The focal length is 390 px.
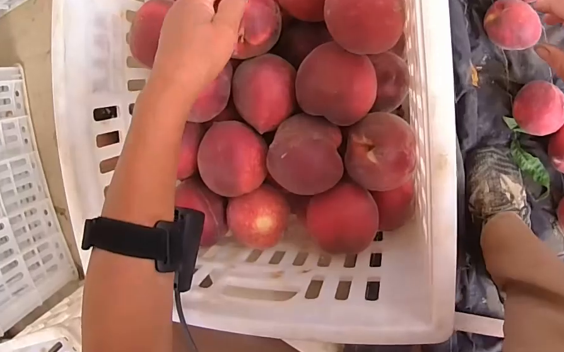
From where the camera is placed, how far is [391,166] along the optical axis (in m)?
0.35

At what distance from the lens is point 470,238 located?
0.55 meters

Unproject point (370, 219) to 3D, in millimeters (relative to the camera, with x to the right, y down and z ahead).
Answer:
(90, 46, 393)

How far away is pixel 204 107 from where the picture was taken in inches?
15.02

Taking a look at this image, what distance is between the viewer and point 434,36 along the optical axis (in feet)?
0.71

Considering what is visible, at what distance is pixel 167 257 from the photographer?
0.846 ft

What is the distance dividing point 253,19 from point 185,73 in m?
0.13

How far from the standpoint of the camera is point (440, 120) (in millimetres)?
230

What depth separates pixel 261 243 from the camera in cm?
42.6

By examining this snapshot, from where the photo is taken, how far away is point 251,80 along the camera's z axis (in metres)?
0.37

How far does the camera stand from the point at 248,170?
1.299ft

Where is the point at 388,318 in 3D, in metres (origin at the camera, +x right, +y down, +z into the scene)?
(0.081, 0.120, 0.294)

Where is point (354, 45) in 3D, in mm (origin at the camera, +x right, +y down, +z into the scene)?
(59, -109, 307)
